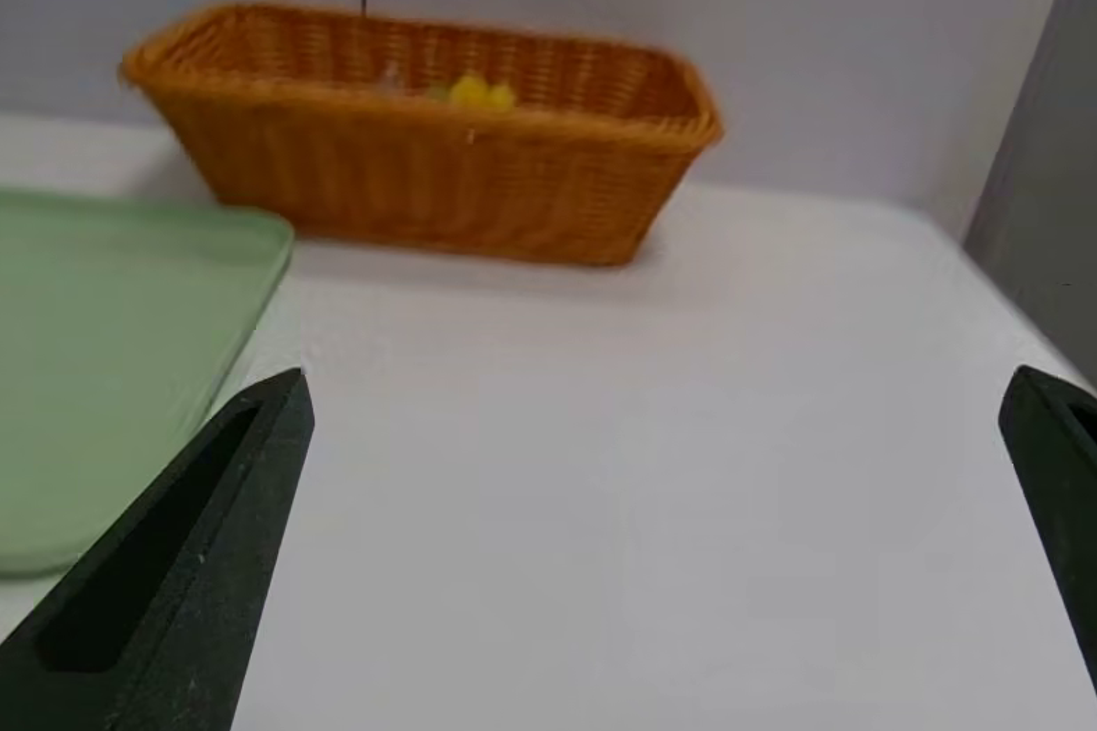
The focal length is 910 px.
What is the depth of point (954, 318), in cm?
49.3
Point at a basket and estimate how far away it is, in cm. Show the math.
Position in the image: (422, 195)
Edge pixels: (155, 105), (689, 163)
Apparent size = √((689 − 155)² + (163 − 105)²) = 537 px
True size ≈ 25.3 cm
Distance from the camera = focal length × true size / apparent size = 910 × 25.3 / 537 = 42.9 cm
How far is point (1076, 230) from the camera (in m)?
0.707
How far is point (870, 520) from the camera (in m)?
0.334
